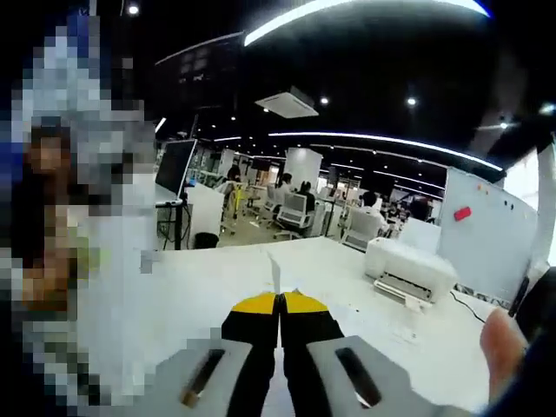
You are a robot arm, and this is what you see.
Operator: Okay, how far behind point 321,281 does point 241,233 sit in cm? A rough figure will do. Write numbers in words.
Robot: two hundred fifty-eight centimetres
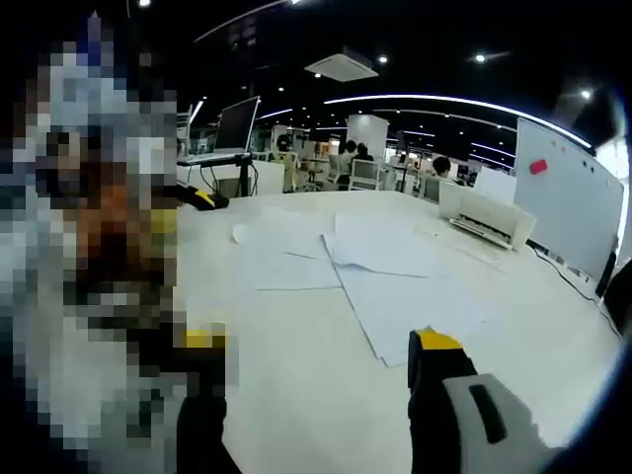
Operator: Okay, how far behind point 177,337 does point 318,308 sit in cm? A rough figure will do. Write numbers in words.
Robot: fifteen centimetres
